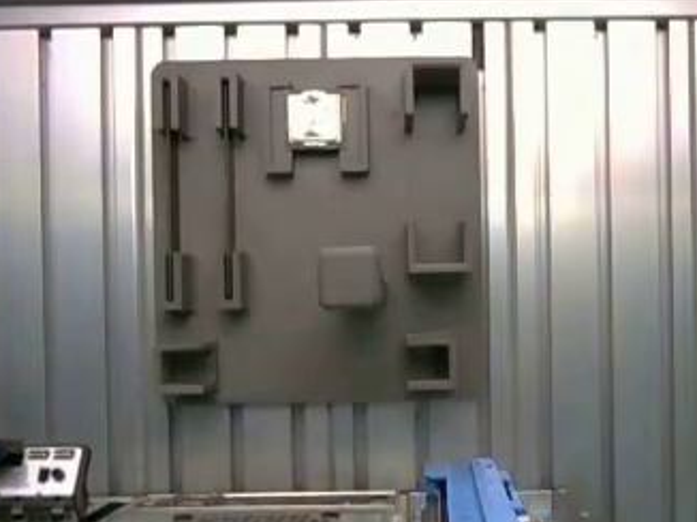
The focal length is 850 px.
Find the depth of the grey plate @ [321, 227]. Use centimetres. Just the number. 54.3
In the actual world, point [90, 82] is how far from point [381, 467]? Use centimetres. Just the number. 31.0
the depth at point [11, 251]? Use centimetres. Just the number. 56.6
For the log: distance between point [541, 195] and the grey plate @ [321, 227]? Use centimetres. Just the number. 14.3
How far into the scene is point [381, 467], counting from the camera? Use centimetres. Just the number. 53.4
